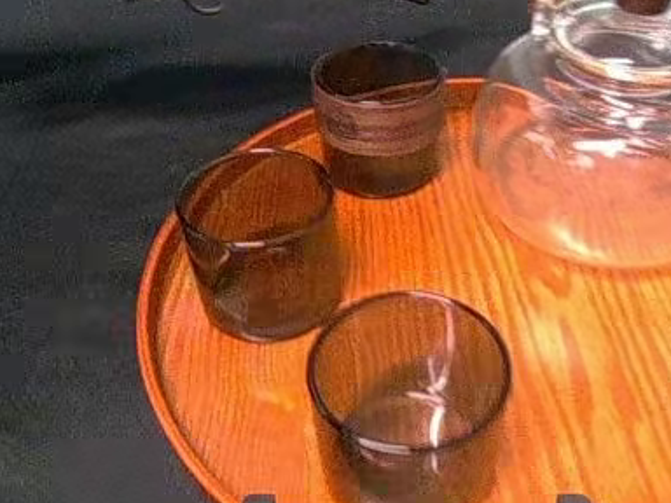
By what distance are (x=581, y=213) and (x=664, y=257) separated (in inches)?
1.77

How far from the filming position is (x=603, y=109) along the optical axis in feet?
0.955

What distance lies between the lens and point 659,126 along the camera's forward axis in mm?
283

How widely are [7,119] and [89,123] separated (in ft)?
0.191

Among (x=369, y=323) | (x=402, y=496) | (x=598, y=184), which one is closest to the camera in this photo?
(x=402, y=496)

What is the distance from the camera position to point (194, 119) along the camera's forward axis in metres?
0.472

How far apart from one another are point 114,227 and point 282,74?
0.189m

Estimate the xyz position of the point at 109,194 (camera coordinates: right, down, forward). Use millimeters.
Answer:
(-130, -32, 412)

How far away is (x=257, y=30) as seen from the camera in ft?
1.880

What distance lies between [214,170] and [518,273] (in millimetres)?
150

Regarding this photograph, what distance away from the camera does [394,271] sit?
33.8cm

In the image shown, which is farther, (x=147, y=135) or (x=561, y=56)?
(x=147, y=135)

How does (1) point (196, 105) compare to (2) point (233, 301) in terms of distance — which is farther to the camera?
(1) point (196, 105)

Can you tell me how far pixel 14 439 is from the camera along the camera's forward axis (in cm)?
28.5

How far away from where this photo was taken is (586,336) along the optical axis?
29.5cm

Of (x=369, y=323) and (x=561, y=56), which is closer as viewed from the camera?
(x=369, y=323)

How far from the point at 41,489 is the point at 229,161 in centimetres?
15.6

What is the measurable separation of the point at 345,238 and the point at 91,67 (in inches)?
11.29

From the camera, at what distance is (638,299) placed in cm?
30.8

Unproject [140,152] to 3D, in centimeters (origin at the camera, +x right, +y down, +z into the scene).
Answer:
(-12.0, -6.0, 44.5)

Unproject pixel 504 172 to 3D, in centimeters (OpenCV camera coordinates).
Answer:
(8.0, -3.7, 32.5)

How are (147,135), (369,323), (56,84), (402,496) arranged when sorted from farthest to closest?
(56,84) → (147,135) → (369,323) → (402,496)

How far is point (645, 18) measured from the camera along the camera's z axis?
11.61 inches
